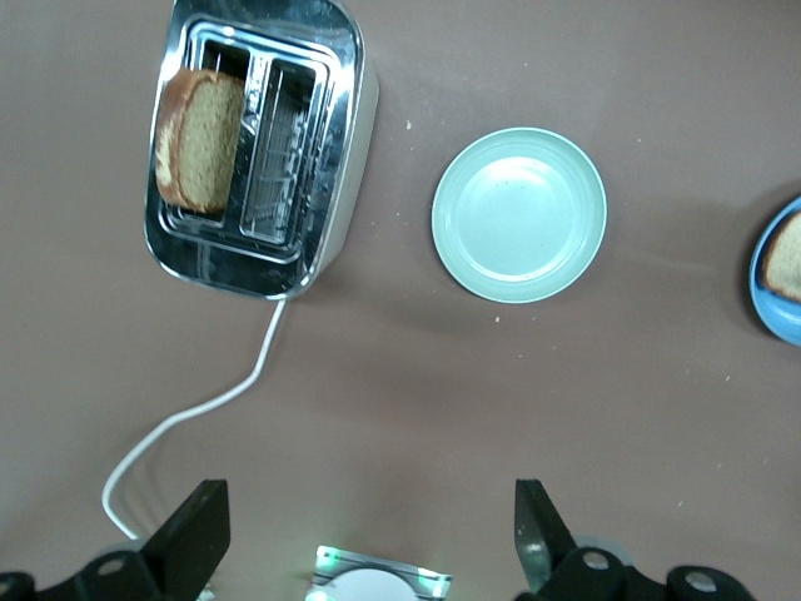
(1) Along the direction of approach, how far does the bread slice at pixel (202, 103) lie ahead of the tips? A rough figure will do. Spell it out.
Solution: Twenty centimetres.
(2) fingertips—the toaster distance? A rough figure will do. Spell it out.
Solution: Thirty-three centimetres.
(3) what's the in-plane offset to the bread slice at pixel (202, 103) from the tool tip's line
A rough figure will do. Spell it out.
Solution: Fourteen centimetres to the left / nineteen centimetres up.
